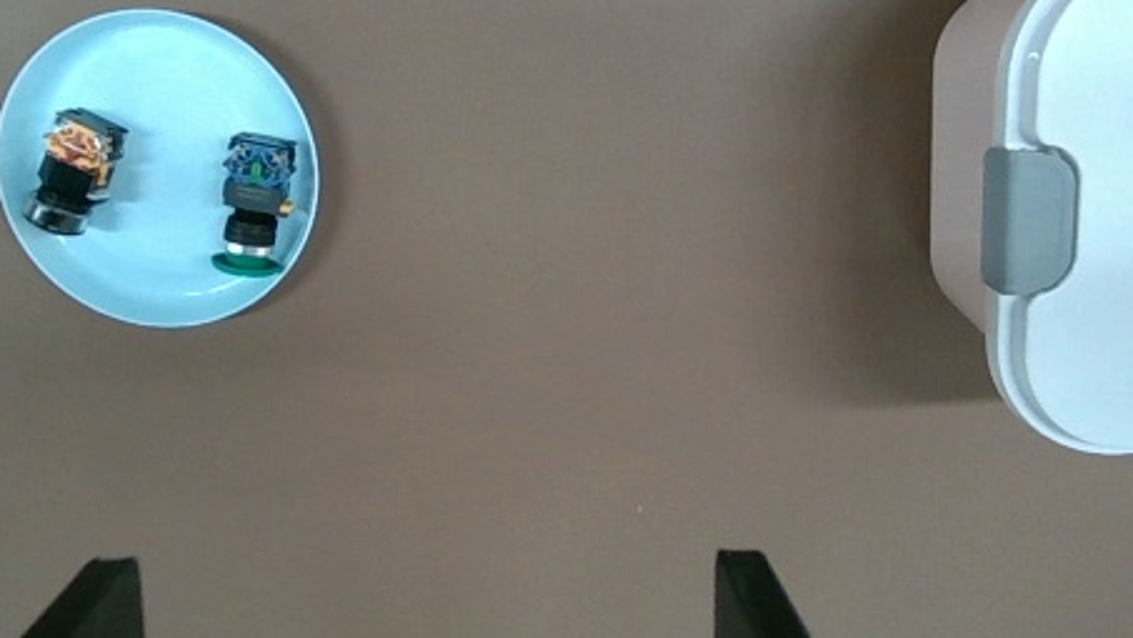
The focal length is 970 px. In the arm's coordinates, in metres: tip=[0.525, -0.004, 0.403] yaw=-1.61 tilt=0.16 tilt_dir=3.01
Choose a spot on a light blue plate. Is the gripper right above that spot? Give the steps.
Light blue plate: at (168, 76)
Going straight down, the gripper lands at: (486, 143)
Gap right in the image ≈ -0.180 m
Gap up in the image ≈ 0.043 m
Image right, in the arm's axes = (cos(yaw), sin(yaw)) = (cos(-1.61), sin(-1.61)) = (-0.039, -0.999)
Image up, in the arm's axes = (-sin(yaw), cos(yaw)) = (0.999, -0.039)
Move = gap right * image right + gap up * image up = -0.180 * (-0.039, -0.999) + 0.043 * (0.999, -0.039) = (0.050, 0.178) m
Goal = tip + move = (0.525, -0.004) + (0.050, 0.178) = (0.575, 0.174) m
Length of the move = sqrt(0.050^2 + 0.178^2) = 0.185 m
Lined up (within 0.02 m)? 0.185 >= 0.02, so no
